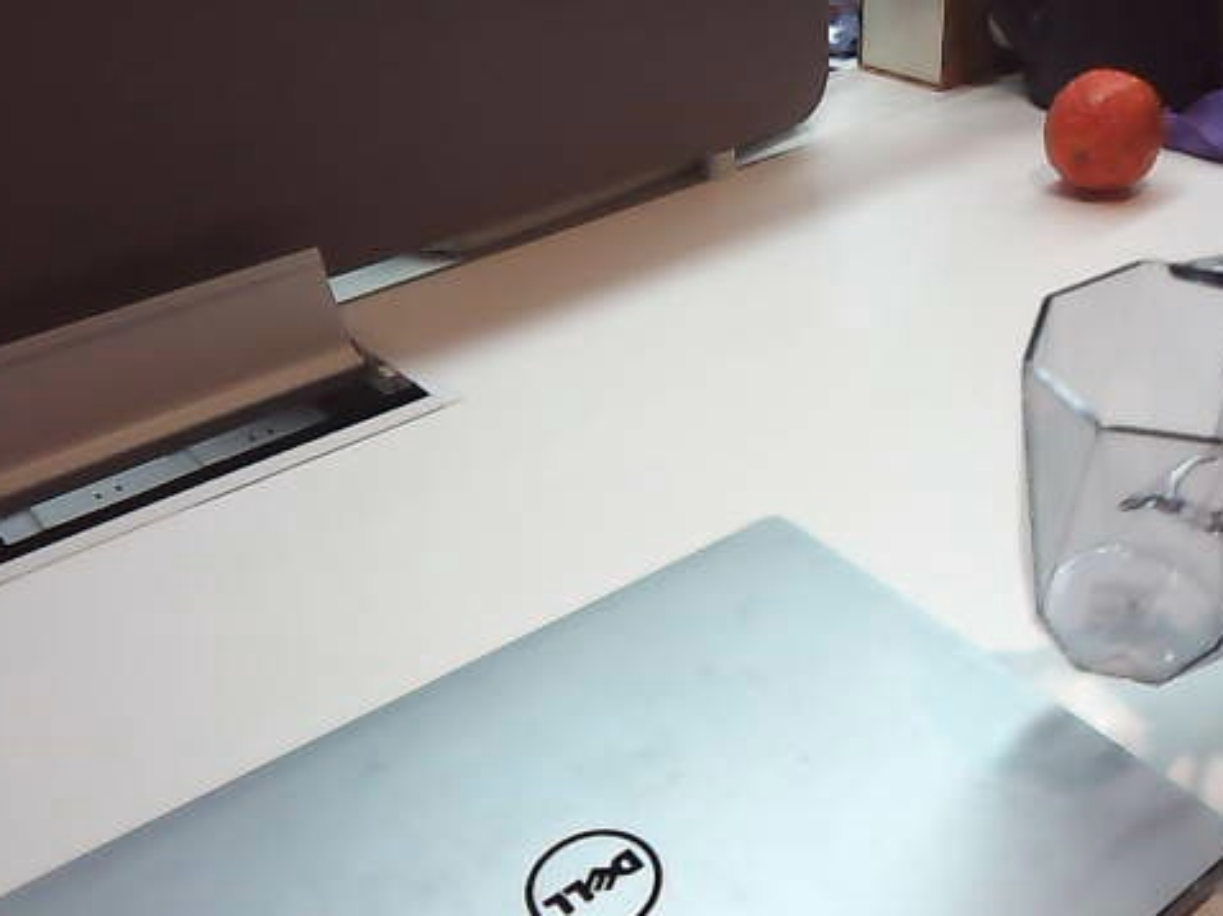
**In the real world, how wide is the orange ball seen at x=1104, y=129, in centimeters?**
about 7.7 cm

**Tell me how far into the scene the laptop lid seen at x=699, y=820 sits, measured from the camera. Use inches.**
about 14.1 in

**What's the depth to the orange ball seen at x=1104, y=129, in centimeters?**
about 75.1 cm

